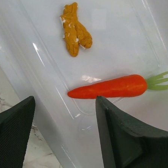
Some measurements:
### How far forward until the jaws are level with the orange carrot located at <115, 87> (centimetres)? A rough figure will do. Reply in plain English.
Depth-wise, along the approach, the orange carrot located at <115, 87> lies in front of the fingers by 9 cm.

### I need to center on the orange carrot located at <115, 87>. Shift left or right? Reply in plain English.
To center on the orange carrot located at <115, 87>, the arm must translate right.

